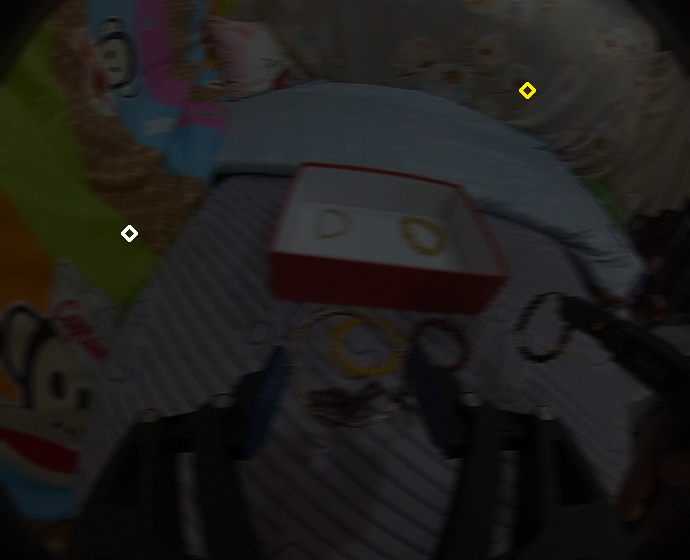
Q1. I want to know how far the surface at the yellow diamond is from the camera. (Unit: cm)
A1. 72.3cm

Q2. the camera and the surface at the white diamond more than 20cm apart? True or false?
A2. true

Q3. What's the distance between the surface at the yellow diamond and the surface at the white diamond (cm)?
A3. 140.5cm

